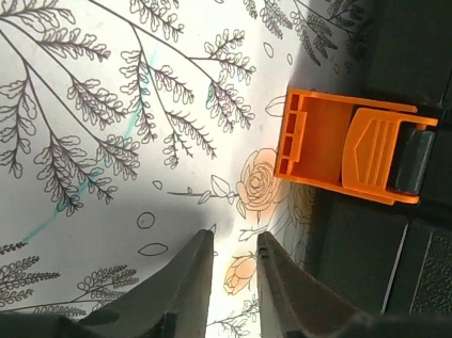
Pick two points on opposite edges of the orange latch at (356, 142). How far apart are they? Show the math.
Real size ≈ 3.7 cm
Opposite edges: (349, 194), (363, 98)
Apparent size = √((363 - 349)² + (194 - 98)²) = 97 px
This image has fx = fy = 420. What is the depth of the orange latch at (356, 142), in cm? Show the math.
Distance from the camera = focal length · real size / apparent size = 420 · 3.7 / 97 = 16.0 cm
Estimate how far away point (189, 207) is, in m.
0.141
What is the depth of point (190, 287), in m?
0.094
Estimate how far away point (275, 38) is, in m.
0.151
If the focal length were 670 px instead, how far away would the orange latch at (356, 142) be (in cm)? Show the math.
Distance from the camera = focal length · real size / apparent size = 670 · 3.7 / 97 = 25.6 cm
